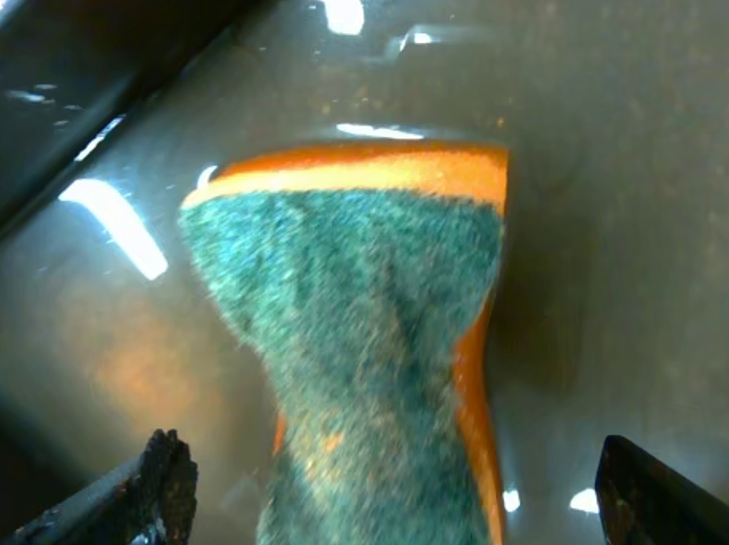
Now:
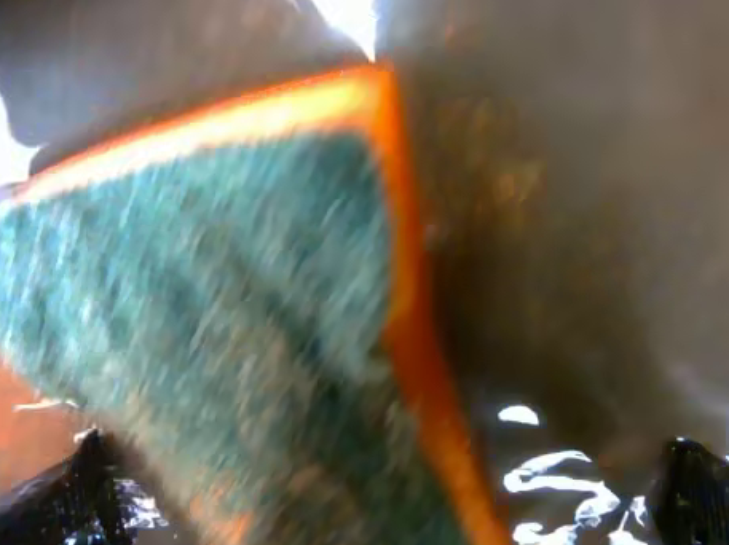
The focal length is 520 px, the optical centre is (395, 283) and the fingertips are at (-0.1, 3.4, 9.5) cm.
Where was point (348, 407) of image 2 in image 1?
[422, 378]
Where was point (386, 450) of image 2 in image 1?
[437, 414]
